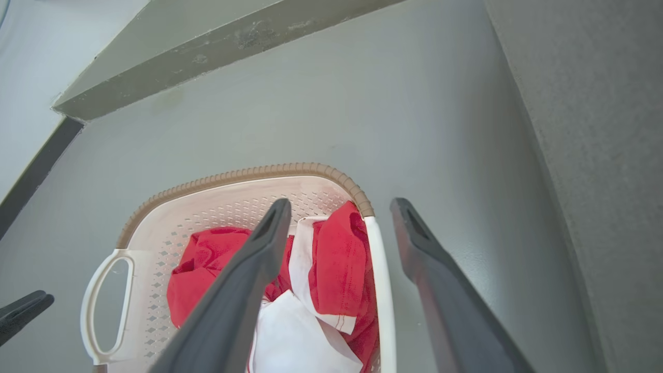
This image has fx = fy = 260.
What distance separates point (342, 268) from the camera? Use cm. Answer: 22.7 cm
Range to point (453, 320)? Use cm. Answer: 6.2 cm
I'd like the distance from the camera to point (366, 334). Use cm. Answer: 24.3 cm
